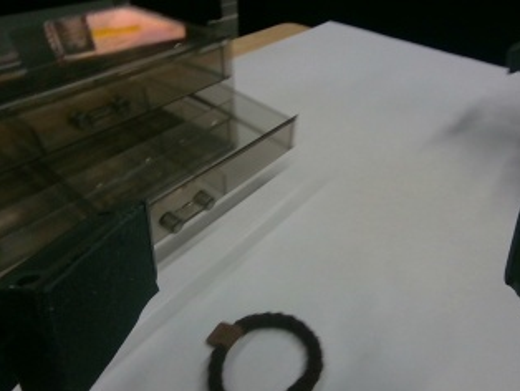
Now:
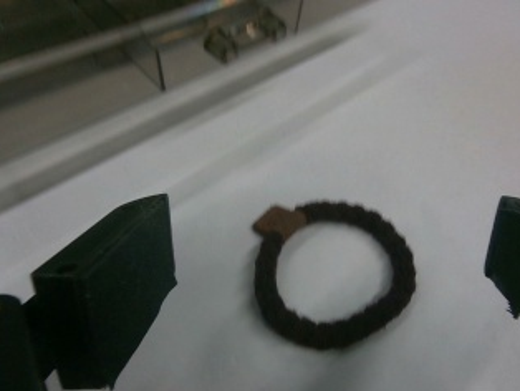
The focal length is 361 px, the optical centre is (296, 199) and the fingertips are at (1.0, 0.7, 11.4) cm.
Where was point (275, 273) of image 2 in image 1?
[221, 375]
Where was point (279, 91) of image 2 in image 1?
[221, 232]
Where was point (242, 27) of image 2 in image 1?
[184, 206]
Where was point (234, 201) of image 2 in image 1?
[192, 324]
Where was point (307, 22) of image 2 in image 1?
[234, 184]
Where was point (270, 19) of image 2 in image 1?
[204, 196]
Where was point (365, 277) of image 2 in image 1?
[289, 365]
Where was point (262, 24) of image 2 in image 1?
[198, 201]
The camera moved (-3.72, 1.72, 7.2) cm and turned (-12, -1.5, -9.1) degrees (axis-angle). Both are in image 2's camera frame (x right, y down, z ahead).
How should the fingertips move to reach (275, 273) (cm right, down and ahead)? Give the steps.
In image 1: (221, 375)
Lens distortion: small
With the camera's turn undone = (221, 375) rotated by (12, 1.5, 9.1) degrees = (217, 277)
Disparity in x = 217 - 275 = -58 px
Pixels from centre = 217 - 296 = -79 px
Depth = (focal length · move right - pixels from centre · move ahead) / disparity = (361 · (-3.72) - (-79) · 7.2) / (-58) = (-1342.92 - (-568.8)) / (-58) = -774.12 / (-58) = 13.3 cm
Right of the camera = (x - centre x) · depth / focal length = (275 - 296) · 13.3 / 361 = -0.8 cm
Down from the camera = (y - centre y) · depth / focal length = (273 - 199) · 13.3 / 361 = 2.7 cm
Offset = (right, down, depth) - fingertips = (-0.8, 2.7, 13.3) - (1.0, 0.7, 11.4) = (-1.8, 2.0, 1.9) cm
If I closed now, would that point be between the fingertips? no
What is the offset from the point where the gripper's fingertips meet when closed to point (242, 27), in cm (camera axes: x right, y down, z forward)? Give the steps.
In image 1: (184, 206)
Lens distortion: small
With the camera's turn undone = (184, 206) rotated by (12, 1.5, 9.1) degrees = (198, 113)
Disparity in y = 113 - 27 = 86 px
Pixels from centre = 113 - 199 = -86 px
Depth = (focal length · move down - pixels from centre · move ahead) / disparity = (361 · 1.72 - (-86) · 7.2) / 86 = (620.92 - (-619.2)) / 86 = 1240.12 / 86 = 14.4 cm
Right of the camera = (x - centre x) · depth / focal length = (242 - 296) · 14.4 / 361 = -2.2 cm
Down from the camera = (y - centre y) · depth / focal length = (27 - 199) · 14.4 / 361 = -6.9 cm
Offset = (right, down, depth) - fingertips = (-2.2, -6.9, 14.4) - (1.0, 0.7, 11.4) = (-3.2, -7.6, 3.0) cm
If I closed now, would that point be between the fingertips? no
